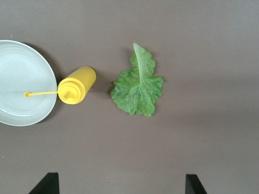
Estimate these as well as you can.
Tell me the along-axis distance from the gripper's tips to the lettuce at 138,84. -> 33.5 cm
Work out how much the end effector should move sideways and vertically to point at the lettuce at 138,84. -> right 1.4 cm; up 5.7 cm
